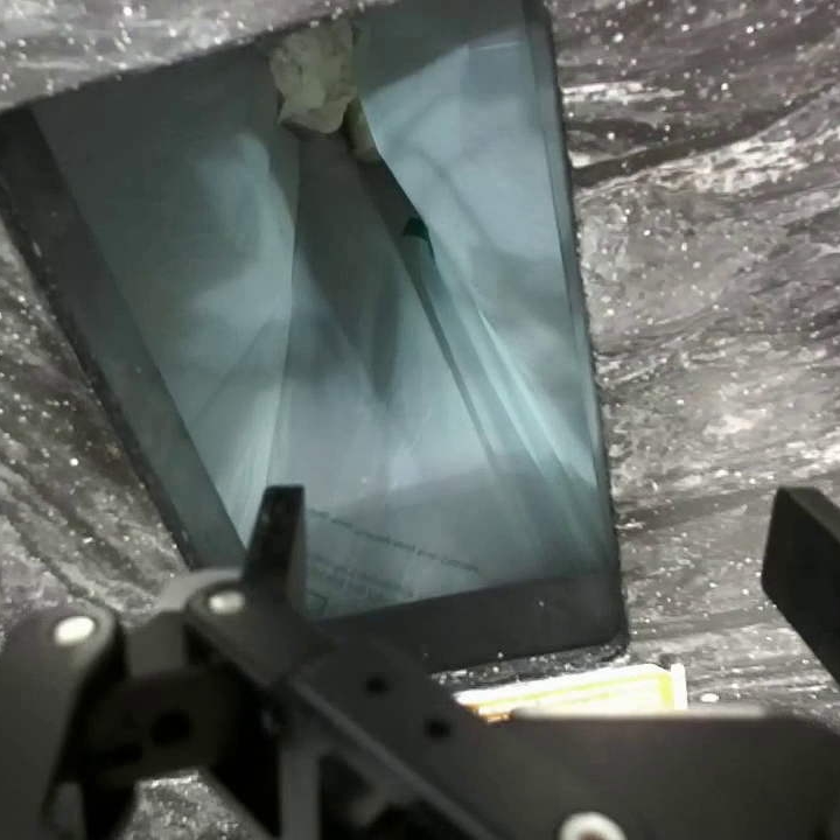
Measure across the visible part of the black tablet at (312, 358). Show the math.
True size: about 14.6 cm
Opposite edges: (93, 387), (588, 322)
Size in the image = sqrt((588 - 93)^2 + (387 - 322)^2) = 499 px
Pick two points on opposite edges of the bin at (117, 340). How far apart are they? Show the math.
True size: about 14.6 cm
Opposite edges: (95, 388), (588, 321)
Size in the image = sqrt((588 - 95)^2 + (388 - 321)^2) = 498 px
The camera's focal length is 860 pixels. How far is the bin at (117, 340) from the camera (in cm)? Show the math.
Depth = focal length * true size / size in the image = 860 * 14.6 / 498 = 25.2 cm
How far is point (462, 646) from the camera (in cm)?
32.4
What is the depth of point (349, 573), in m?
0.301
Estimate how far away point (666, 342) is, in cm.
24.6
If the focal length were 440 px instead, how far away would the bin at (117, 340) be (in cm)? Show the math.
Depth = focal length * true size / size in the image = 440 * 14.6 / 498 = 12.9 cm
